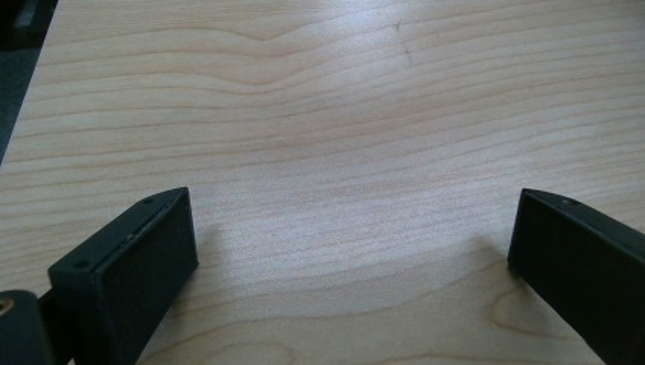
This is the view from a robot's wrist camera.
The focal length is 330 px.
What is the distance between the camera and point (308, 107)? Use inches.
Answer:
5.2 inches
please estimate depth for point (425, 67)
Use inches.
Answer:
5.5 inches
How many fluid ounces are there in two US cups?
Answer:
16 US fluid ounces
The table at (327, 137) closer than 2.7 inches to the lens?
Answer:
No
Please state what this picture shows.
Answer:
The picture shows a bare, light-coloured wood-grain surface viewed from above, with the two black jaws of a gripper at the lower left and right.
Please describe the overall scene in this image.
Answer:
A pale surface with a flowing wood grain fills most of the view, and light reflects softly from its upper part. Two black gripper jaws enter from the lower left and lower right, with an empty area between them. A dark area lies beyond the edge of the surface at the upper left.
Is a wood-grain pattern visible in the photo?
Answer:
Yes, a wood-grain pattern is visible.
